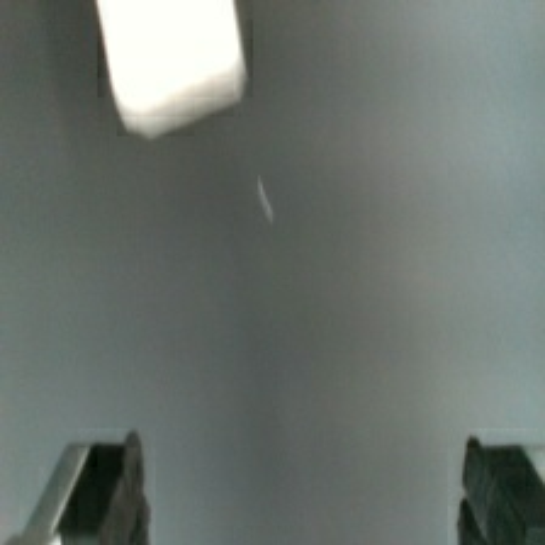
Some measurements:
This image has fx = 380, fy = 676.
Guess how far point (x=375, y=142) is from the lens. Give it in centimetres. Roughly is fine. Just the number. 14
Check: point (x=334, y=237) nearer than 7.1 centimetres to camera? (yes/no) no
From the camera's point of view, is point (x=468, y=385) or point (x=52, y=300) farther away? point (x=468, y=385)
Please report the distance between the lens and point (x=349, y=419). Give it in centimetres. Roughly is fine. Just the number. 15
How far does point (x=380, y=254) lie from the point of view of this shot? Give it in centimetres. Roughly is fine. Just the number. 14
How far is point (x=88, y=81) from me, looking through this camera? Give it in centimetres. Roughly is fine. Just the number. 13
